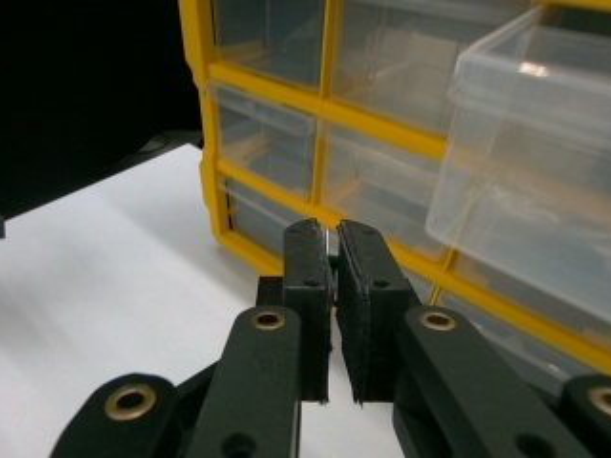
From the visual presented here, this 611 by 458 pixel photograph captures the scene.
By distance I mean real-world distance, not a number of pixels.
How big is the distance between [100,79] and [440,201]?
4.776 ft

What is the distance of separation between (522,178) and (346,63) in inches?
6.52

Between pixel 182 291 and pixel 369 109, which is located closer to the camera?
pixel 369 109

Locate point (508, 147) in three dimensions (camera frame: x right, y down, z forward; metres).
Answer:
(0.070, -0.028, 0.146)

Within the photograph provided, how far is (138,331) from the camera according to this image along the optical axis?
0.395 metres

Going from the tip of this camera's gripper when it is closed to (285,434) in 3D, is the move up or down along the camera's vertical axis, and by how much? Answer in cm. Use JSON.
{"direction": "down", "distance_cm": 1.8}

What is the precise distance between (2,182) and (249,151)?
1.194 m

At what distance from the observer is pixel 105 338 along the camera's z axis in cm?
38.6

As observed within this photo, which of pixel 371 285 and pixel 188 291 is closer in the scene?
pixel 371 285

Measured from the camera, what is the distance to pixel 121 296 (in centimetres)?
42.8

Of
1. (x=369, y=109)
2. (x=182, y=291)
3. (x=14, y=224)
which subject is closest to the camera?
(x=369, y=109)

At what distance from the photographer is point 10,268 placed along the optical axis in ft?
1.481

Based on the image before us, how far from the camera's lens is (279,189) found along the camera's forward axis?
0.378m

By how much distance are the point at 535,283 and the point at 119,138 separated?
160.6 cm

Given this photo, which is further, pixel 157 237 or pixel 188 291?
pixel 157 237

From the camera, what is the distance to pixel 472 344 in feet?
0.217

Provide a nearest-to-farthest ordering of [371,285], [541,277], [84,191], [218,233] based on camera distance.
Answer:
1. [371,285]
2. [541,277]
3. [218,233]
4. [84,191]

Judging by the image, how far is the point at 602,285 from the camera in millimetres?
152

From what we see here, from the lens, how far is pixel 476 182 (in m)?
0.161

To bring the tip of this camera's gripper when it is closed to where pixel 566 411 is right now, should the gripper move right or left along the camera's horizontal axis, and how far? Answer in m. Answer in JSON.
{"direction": "right", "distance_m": 0.031}

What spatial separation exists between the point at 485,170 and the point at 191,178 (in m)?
0.511

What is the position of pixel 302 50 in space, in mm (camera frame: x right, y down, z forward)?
(-2, -128, 297)

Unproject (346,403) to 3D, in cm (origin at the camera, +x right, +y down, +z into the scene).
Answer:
(3.4, 14.6, 34.8)

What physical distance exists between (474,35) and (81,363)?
15.50 inches

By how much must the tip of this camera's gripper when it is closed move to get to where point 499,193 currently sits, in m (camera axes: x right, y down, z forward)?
(0.067, -0.020, 0.045)

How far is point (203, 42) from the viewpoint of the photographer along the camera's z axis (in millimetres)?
347

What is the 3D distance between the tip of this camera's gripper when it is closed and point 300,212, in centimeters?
25.8
